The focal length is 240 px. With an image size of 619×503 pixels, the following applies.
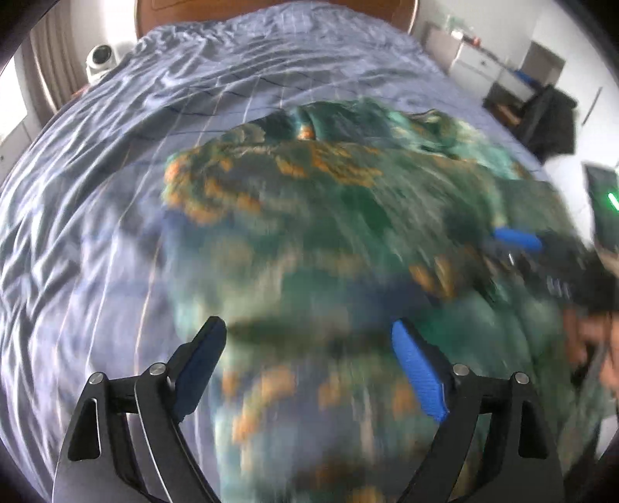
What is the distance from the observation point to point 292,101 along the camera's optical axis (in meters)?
0.31

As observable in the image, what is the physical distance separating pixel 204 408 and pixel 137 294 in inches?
3.54

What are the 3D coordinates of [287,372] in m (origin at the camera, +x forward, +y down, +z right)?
(0.109, 0.056, -0.010)

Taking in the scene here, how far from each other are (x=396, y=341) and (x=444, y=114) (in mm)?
408

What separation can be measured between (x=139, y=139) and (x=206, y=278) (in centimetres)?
23.3

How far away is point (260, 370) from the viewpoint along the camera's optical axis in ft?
0.36

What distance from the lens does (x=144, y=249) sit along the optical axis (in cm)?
15.8

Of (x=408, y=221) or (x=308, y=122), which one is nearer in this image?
(x=408, y=221)

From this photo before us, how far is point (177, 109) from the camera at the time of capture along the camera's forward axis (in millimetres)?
247

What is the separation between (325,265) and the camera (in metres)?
0.14

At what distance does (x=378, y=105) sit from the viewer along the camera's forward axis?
27.5cm

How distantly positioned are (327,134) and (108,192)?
9.19 inches

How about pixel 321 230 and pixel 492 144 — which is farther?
pixel 492 144

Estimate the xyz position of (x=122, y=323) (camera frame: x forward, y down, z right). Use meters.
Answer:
(0.126, 0.045, -0.129)

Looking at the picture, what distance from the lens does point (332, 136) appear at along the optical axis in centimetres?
21.2

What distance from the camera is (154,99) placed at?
29.3cm

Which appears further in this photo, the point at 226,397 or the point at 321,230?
the point at 321,230
